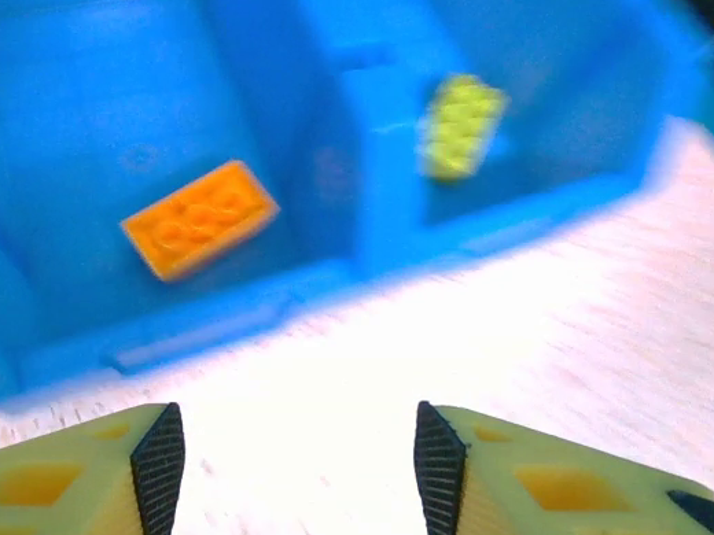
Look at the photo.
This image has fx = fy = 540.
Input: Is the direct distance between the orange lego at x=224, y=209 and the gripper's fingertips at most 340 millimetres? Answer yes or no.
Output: yes
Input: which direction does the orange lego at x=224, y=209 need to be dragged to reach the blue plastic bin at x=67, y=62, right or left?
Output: left
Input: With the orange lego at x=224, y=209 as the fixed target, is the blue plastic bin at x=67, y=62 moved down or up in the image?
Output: down
